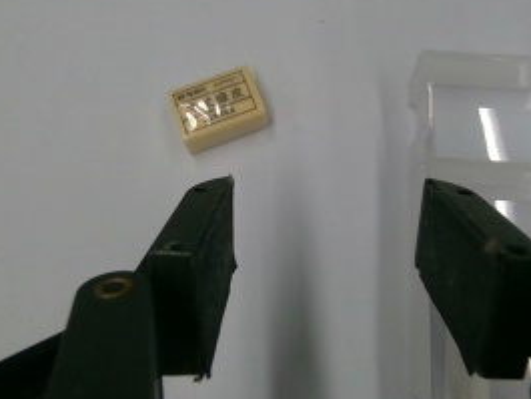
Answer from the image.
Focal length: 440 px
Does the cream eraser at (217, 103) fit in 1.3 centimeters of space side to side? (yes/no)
no

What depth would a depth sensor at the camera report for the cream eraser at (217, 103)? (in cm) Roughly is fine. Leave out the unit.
16

